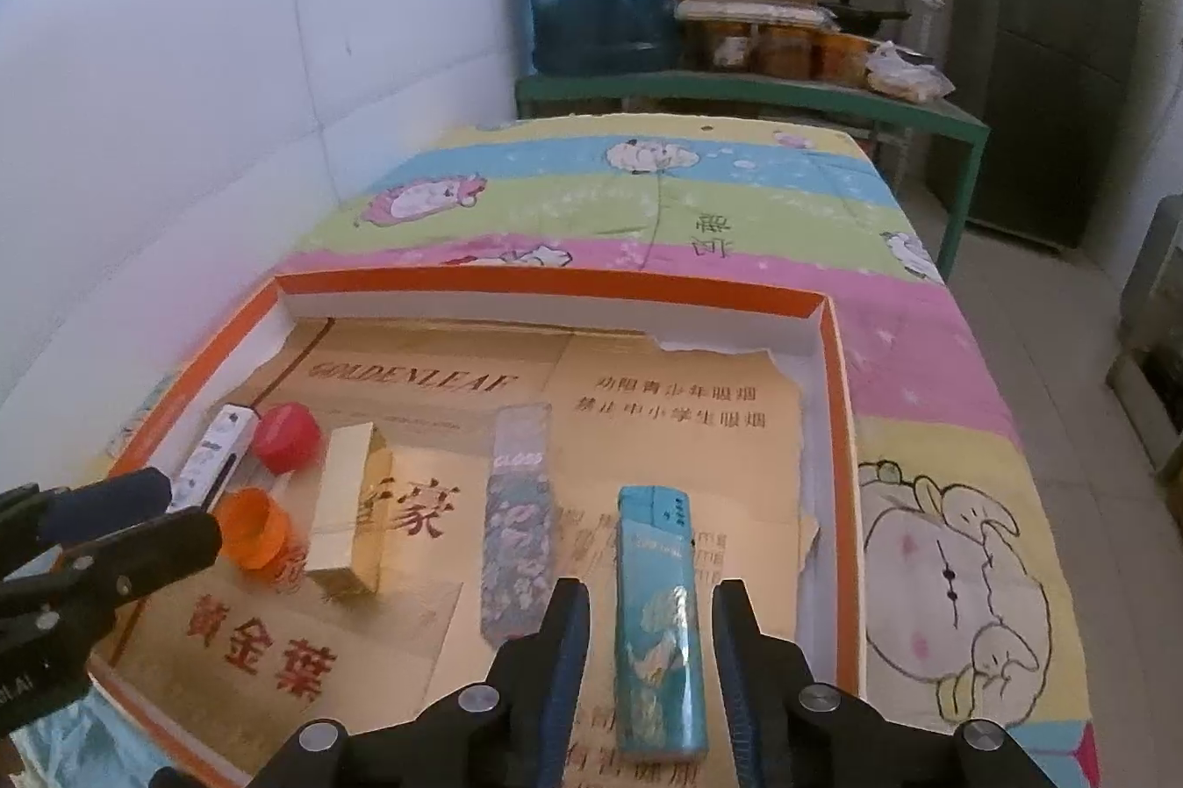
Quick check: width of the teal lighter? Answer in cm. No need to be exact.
2 centimeters
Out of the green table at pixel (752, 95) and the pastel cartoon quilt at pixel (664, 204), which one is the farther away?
the green table
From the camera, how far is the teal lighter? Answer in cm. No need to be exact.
14 centimeters
